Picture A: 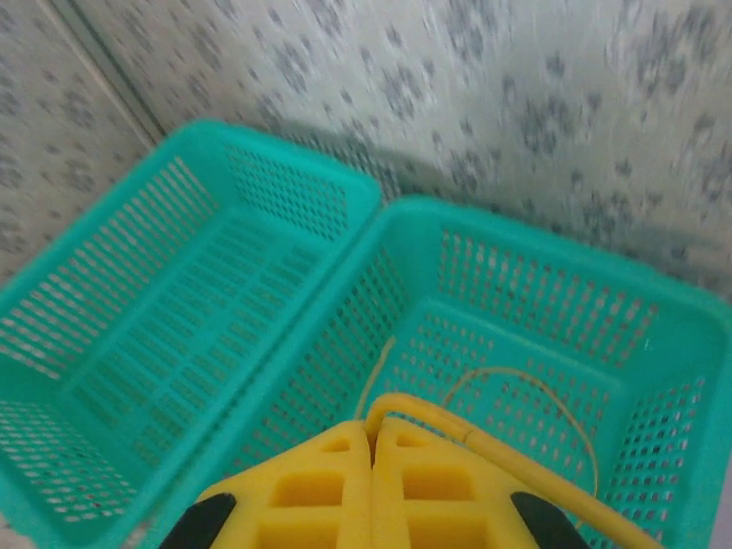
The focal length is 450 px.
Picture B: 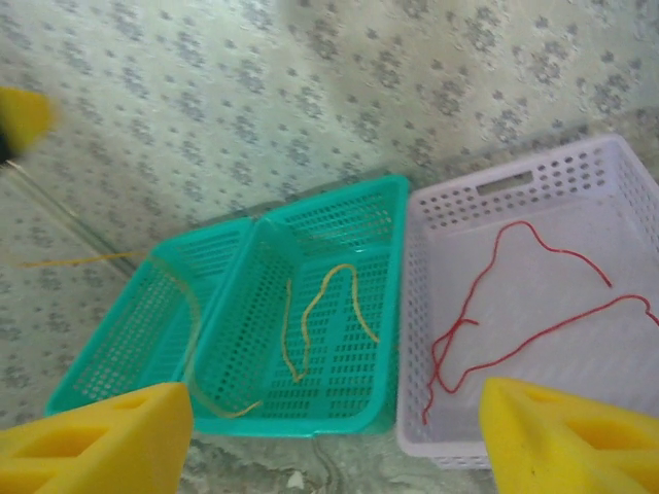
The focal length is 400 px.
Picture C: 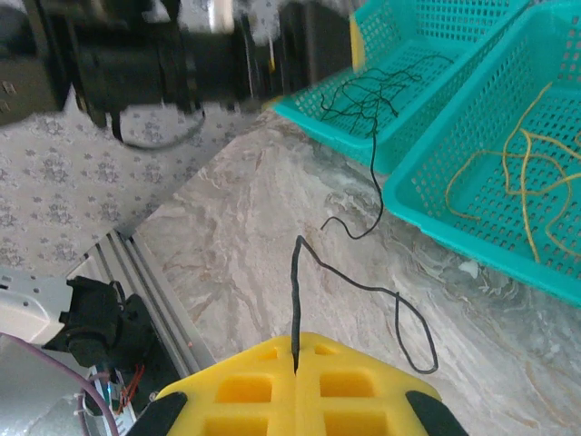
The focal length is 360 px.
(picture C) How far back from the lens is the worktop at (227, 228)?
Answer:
23.3 inches
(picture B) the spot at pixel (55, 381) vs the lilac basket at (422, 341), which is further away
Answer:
The spot at pixel (55, 381)
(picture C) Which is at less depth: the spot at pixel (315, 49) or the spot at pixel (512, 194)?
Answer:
The spot at pixel (315, 49)
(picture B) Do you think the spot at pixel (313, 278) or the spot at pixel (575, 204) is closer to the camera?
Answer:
The spot at pixel (575, 204)
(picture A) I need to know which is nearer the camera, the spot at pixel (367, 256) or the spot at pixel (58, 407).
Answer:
The spot at pixel (367, 256)
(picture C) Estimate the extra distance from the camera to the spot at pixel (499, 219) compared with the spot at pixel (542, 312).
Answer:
2.6 inches
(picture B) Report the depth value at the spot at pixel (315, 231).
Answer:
25.5 inches
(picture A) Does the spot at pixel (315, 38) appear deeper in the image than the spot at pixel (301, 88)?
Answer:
No
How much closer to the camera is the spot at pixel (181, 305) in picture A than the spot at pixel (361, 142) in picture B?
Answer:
4.1 inches
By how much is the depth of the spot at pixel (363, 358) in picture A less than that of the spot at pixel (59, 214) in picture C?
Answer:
11.1 inches
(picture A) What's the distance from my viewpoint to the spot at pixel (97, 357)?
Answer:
18.2 inches
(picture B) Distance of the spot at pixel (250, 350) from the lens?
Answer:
21.6 inches
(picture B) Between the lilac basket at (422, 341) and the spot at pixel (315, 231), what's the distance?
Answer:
10.9 inches
